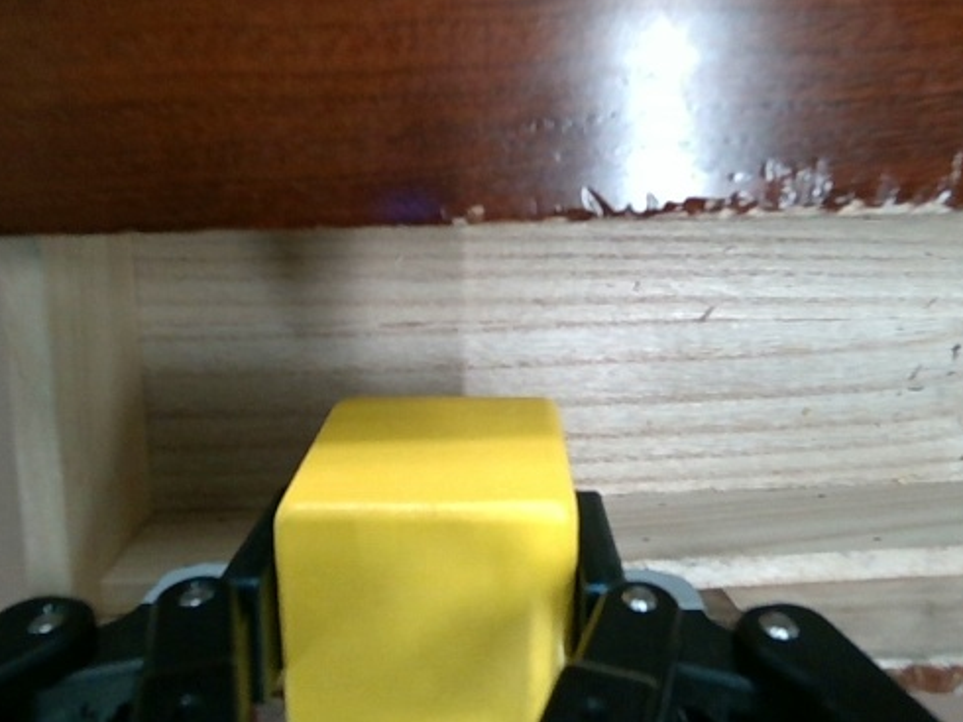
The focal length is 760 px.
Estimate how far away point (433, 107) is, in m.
0.138
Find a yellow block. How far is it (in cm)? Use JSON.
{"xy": [425, 518], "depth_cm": 12.3}
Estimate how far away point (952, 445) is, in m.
0.249
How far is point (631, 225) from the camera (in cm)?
23.0
